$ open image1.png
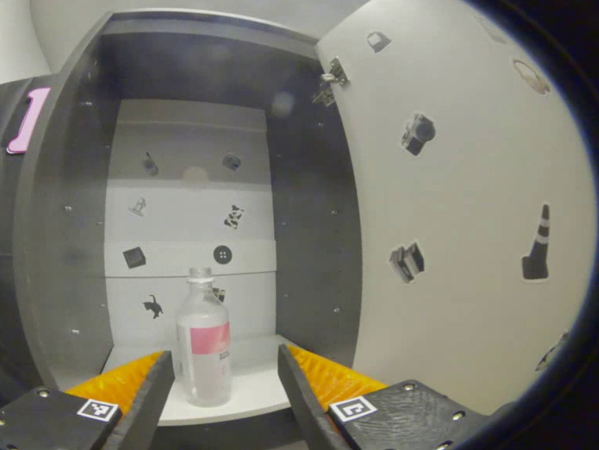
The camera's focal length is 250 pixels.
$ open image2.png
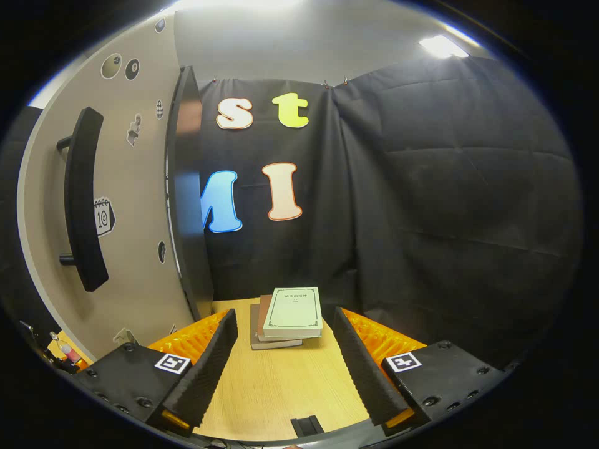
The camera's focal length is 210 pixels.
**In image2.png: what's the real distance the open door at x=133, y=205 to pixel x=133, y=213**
Roughly 1.3 cm.

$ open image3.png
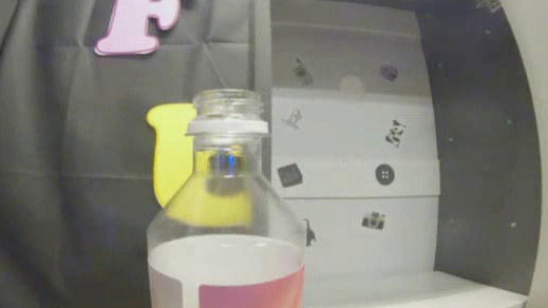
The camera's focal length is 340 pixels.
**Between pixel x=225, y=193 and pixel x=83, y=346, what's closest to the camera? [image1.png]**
I'd say pixel x=83, y=346.

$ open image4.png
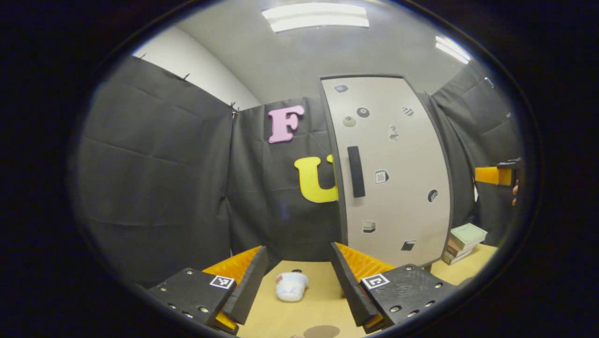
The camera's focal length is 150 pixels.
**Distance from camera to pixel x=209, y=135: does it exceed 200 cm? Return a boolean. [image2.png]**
false

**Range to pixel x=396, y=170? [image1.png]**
About 26.4 cm from the camera.

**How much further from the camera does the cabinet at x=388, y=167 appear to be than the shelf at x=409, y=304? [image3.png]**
Around 22.0 cm, I think.

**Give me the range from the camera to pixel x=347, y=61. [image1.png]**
Looks like 29.7 cm.

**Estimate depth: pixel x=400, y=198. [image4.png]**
Approximately 34.5 cm.

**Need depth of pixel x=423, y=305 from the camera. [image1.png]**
About 22.4 cm from the camera.

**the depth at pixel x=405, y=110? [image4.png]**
Somewhere near 38.1 cm.

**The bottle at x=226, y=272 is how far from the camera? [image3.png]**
9.8 cm, roughly.

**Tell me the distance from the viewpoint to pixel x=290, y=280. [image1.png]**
50.1 cm.

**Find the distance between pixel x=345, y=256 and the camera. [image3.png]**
Looks like 59.5 cm.

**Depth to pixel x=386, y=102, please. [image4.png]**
The depth is 41.1 cm.

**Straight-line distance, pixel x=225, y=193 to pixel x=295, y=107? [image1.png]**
Around 26.5 cm.

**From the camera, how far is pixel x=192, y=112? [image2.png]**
Close to 44.2 cm.

